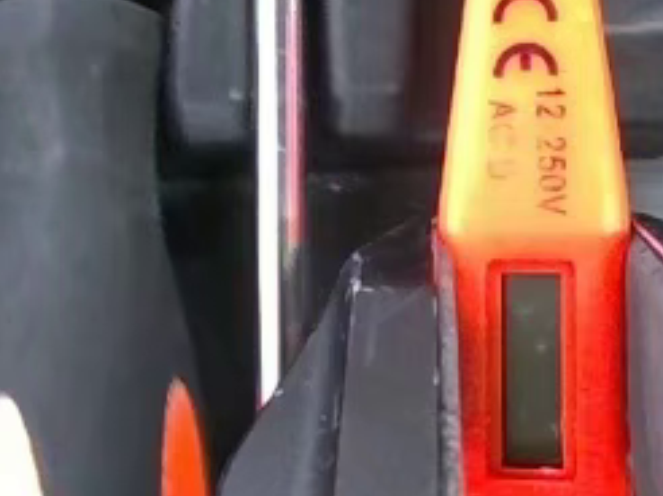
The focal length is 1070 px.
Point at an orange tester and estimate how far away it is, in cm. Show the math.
Pixel: (534, 181)
Edge pixels: (442, 183), (623, 182)
Apparent span = √((623 − 442)² + (183 − 182)²) = 181 px
Physical span ≈ 1.5 cm
Depth = focal length × physical span / apparent span = 1070 × 1.5 / 181 = 8.9 cm
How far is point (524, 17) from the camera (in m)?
0.092
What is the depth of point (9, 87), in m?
0.100
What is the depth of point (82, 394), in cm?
9.5
